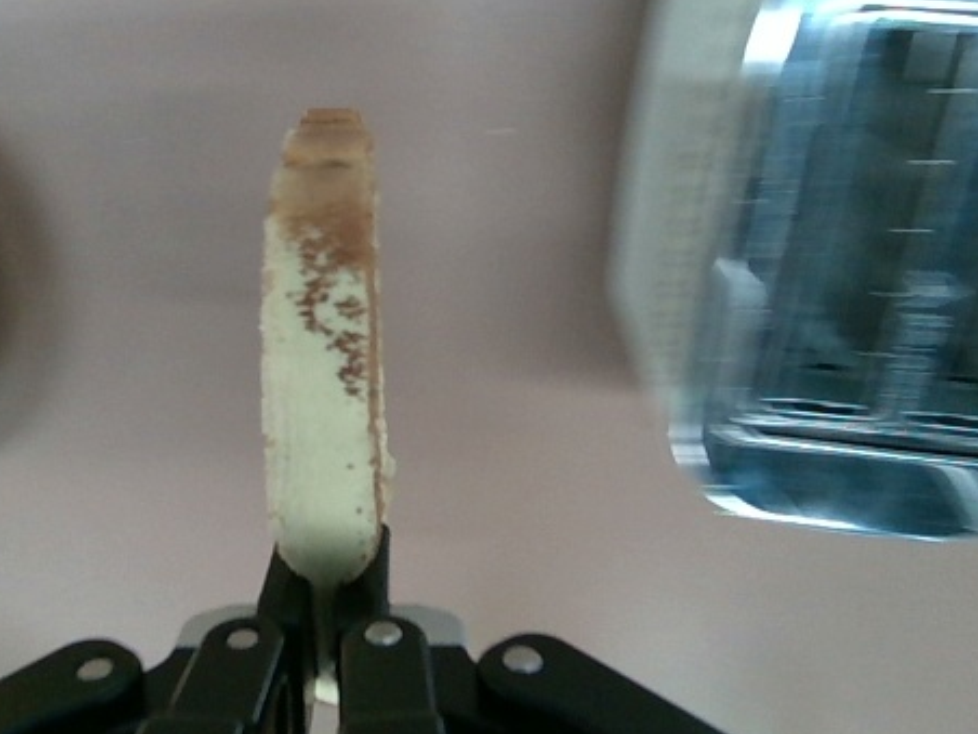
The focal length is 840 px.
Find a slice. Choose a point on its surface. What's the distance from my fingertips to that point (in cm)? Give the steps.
Where the fingertips would meet: pixel (333, 568), depth ≈ 16.4 cm
Slice: pixel (323, 367), depth ≈ 12.4 cm
Forward = object depth − fingertip depth = 12.4 − 16.4 = -4.0 cm
Right of the fingertips ≈ 0.1 cm
Down from the fingertips ≈ -4.4 cm
Total distance = √(forward² + right² + down²) = √((-4.0)² + 0.1² + (-4.4)²) = 5.9 cm
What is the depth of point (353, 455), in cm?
12.7
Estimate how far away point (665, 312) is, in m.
0.352
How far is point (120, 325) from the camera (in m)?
0.539
